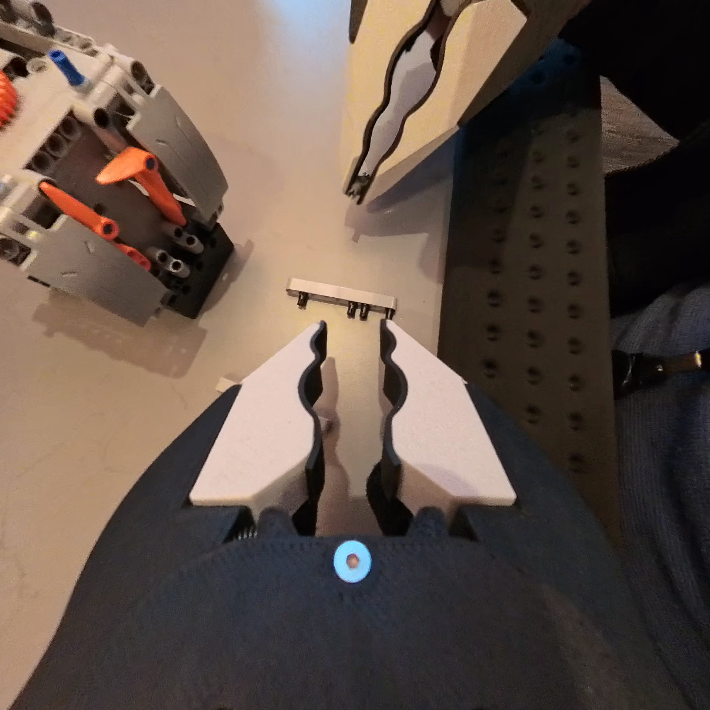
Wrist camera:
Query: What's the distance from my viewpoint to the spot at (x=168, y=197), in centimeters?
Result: 14 cm or so.
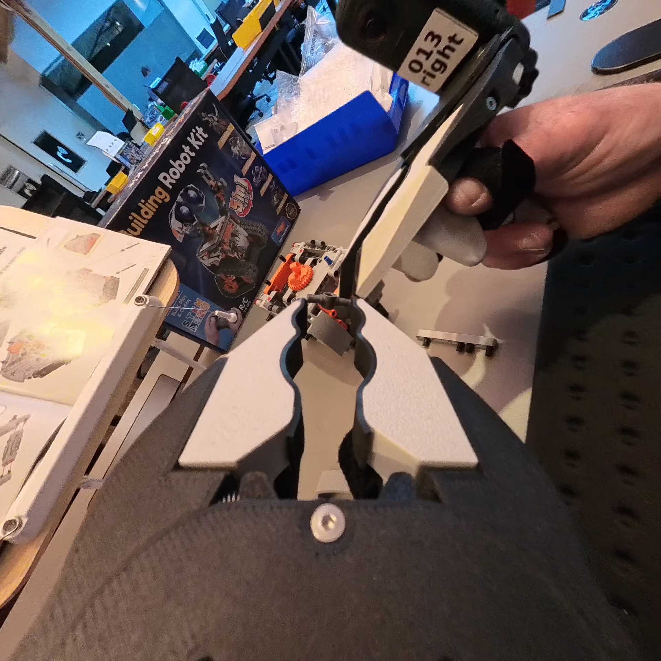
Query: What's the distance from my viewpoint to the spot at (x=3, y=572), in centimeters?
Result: 20 cm or so.
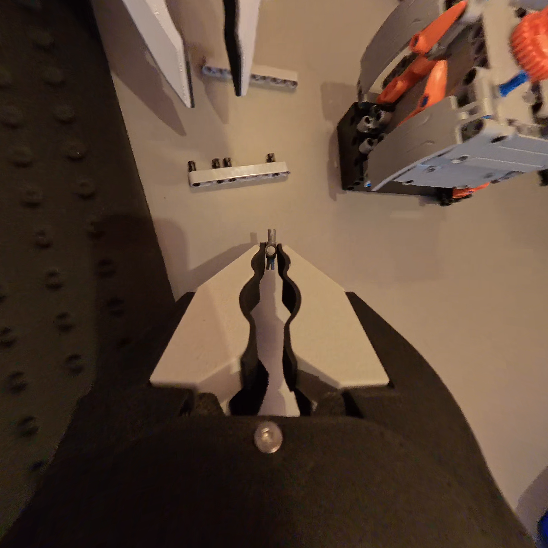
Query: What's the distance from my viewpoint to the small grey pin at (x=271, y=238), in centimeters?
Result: 14 cm or so.
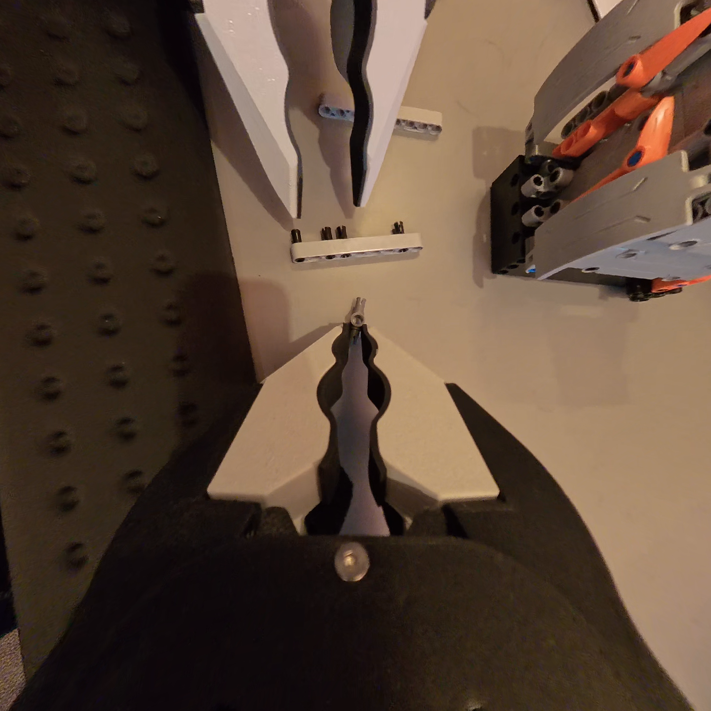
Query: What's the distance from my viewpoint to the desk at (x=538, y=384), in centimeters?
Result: 17 cm or so.
